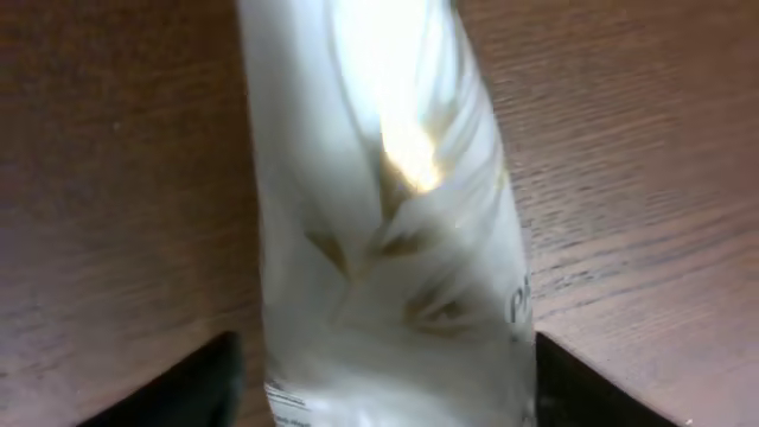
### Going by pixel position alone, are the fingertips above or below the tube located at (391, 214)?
Below

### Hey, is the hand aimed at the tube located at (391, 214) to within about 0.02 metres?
No

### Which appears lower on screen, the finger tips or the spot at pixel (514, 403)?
The spot at pixel (514, 403)

